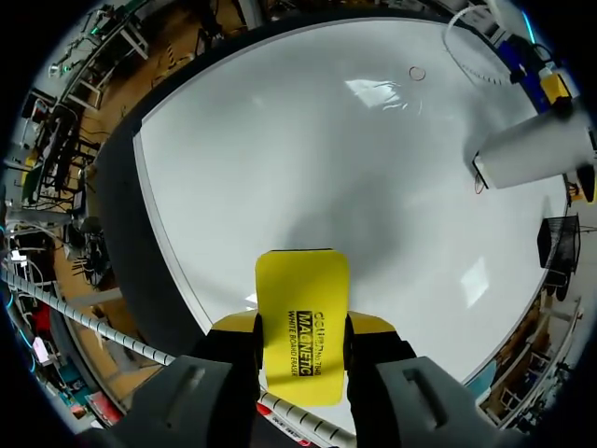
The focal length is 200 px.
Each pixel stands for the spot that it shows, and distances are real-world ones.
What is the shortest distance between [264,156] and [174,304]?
18.3cm

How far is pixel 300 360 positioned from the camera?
8.9 cm

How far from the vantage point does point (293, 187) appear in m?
0.17

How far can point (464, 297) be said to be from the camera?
0.510 ft

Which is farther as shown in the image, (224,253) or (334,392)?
(224,253)

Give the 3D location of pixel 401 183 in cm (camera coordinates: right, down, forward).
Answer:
(9.1, -4.2, 16.3)

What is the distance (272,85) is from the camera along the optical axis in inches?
6.83

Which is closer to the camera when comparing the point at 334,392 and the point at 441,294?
the point at 334,392

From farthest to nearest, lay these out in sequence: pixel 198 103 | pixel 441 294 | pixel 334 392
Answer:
1. pixel 198 103
2. pixel 441 294
3. pixel 334 392

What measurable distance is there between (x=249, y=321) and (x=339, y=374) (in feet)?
0.19

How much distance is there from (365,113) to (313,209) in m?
0.11

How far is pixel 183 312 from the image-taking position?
17.0 centimetres

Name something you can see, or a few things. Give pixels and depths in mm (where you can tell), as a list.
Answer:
- probe (532,154)
- yellow eraser (300,322): 90 mm

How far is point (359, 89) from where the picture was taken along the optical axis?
0.553ft

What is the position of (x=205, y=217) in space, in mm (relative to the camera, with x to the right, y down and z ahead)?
(-93, -11, 171)

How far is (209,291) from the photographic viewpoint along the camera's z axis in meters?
0.17

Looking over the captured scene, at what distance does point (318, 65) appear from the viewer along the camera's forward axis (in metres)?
0.17

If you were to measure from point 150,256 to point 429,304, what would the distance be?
306mm
